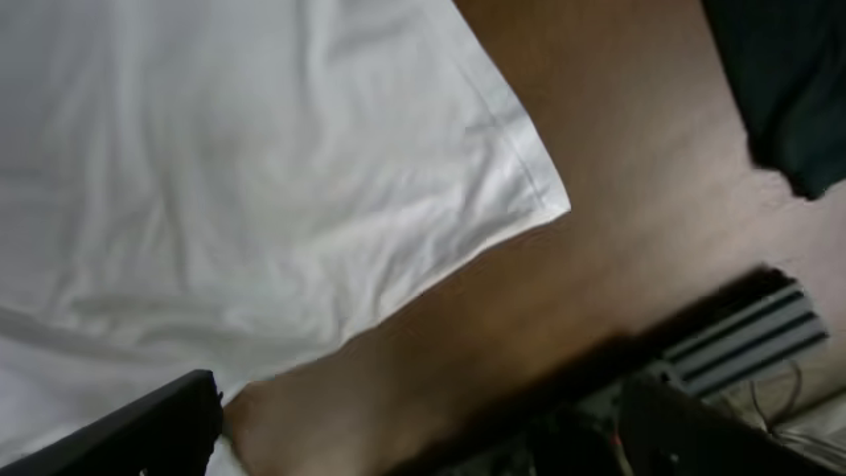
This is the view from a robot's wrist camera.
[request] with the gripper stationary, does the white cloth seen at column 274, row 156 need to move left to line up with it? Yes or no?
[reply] no
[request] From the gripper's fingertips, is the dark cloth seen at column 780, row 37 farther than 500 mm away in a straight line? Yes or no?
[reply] no
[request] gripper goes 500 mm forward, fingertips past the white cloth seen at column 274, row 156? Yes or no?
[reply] yes
